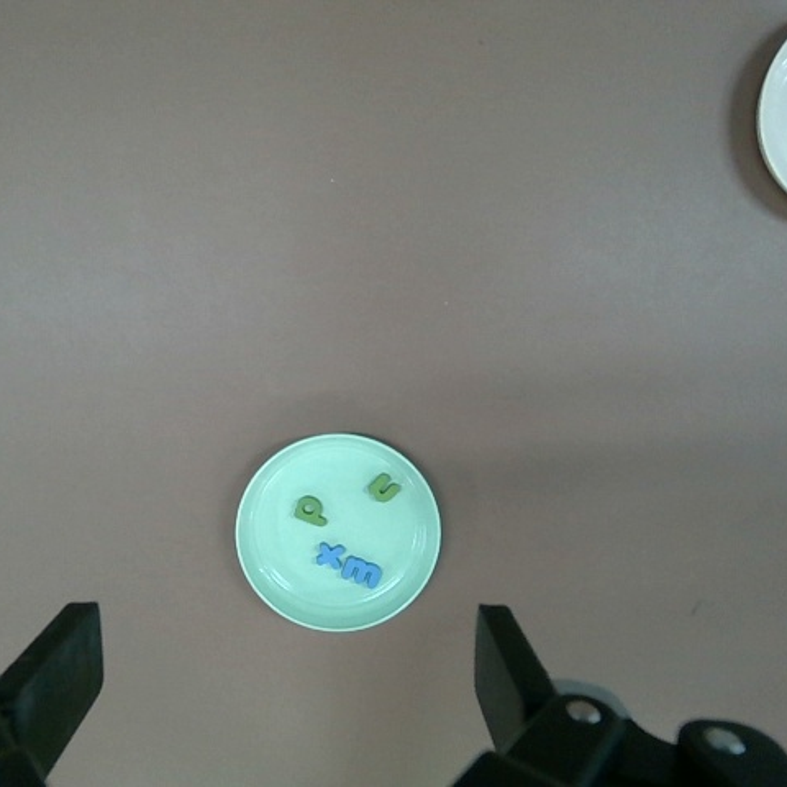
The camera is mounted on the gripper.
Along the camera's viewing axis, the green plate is 639 mm out.
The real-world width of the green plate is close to 199 mm.
